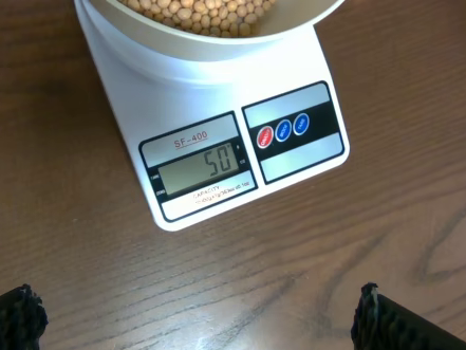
Where do I need to move, side to side and up and down, to be pointing at the white scale near (233, 123) (cm)?
Answer: The end effector points straight at the white scale near (233, 123) after shifting 2.1 cm to the right and 1.2 cm up.
how far is the display near (206, 165) off the gripper centerline, left or right (cm)?
Answer: Laterally, the display near (206, 165) lies away from the gripper tips by 0.4 cm to the right.
how much further does the gripper need to advance to be level with the display near (206, 165)
Measure in cm.
Answer: The fingertips would come level with the display near (206, 165) after a forward move of 13.9 cm.
